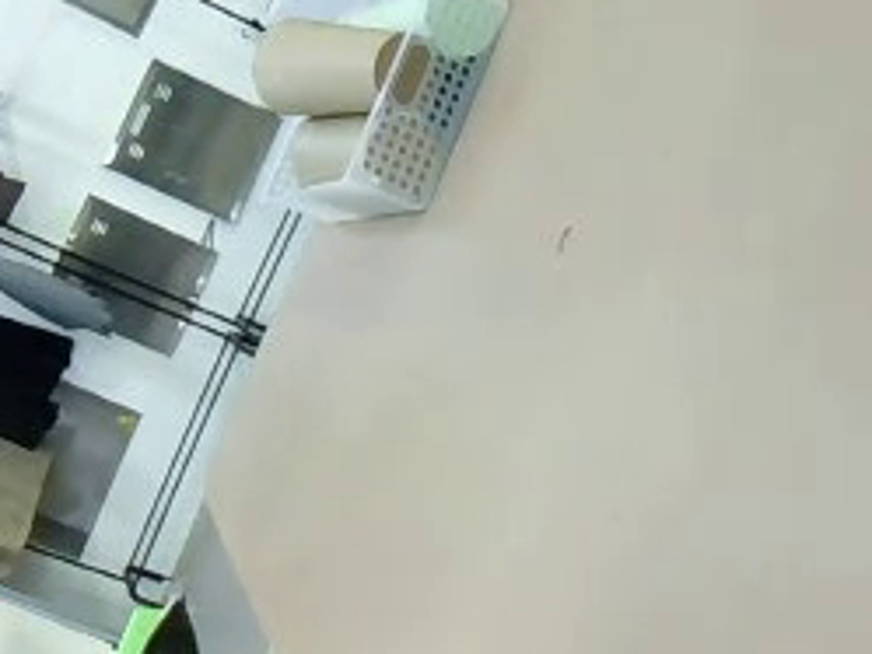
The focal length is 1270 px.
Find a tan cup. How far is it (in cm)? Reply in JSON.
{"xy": [313, 64], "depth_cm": 101.1}
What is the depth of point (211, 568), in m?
4.131
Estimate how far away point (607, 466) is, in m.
0.612
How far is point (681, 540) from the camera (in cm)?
53.6
